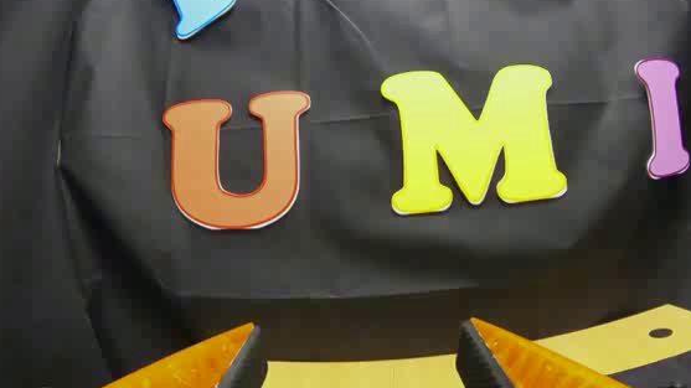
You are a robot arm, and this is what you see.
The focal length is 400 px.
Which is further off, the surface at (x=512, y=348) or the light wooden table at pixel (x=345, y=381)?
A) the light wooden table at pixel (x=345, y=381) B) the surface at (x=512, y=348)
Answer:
A
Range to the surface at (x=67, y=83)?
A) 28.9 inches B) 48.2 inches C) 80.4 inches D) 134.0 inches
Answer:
A
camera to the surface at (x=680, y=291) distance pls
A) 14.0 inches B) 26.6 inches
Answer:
B
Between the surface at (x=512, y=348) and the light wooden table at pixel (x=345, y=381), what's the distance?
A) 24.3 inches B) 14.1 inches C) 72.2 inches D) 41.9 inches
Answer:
A
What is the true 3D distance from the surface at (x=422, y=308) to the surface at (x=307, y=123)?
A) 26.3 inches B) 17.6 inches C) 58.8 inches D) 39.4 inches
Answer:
B
